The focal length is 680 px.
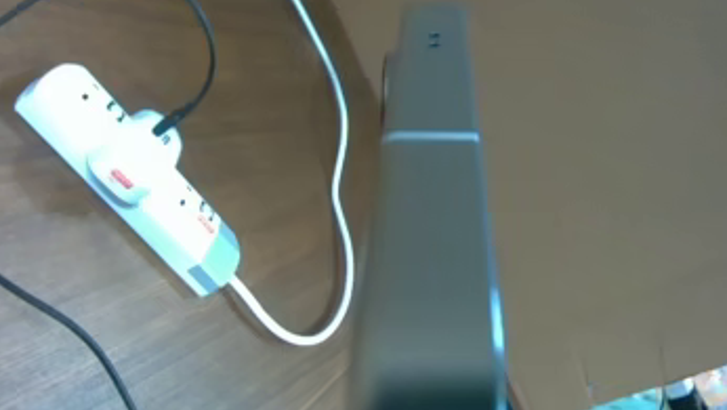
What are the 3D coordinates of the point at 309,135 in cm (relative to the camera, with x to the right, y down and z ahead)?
(-6.2, -8.3, 81.9)

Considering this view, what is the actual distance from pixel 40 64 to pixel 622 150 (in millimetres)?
686

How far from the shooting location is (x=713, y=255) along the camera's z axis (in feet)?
2.858

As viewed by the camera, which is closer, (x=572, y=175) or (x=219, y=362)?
(x=219, y=362)

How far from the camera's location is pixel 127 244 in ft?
1.741

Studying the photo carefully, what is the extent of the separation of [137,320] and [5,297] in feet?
0.320

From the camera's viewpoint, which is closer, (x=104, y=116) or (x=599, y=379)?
(x=104, y=116)

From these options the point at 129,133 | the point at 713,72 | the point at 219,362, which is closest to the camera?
the point at 129,133

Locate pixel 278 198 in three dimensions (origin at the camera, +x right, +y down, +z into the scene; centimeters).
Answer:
(-8.6, -0.7, 71.6)

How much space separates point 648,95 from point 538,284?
0.308 metres

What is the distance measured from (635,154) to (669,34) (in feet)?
0.521

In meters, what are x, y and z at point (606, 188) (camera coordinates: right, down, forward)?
(0.331, -0.023, 0.902)

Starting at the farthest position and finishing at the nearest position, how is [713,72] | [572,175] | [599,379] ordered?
[599,379] → [572,175] → [713,72]

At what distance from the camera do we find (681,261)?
0.889 m

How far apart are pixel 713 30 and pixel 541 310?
1.469 ft

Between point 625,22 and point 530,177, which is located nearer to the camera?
point 625,22

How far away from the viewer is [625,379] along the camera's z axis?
965 mm

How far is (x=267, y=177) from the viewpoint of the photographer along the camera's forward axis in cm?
71.5

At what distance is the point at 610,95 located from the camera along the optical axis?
0.869 metres

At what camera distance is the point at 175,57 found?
66.4cm

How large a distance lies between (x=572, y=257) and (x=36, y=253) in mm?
701

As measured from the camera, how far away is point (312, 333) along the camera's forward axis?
2.217ft

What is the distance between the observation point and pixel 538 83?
2.962ft
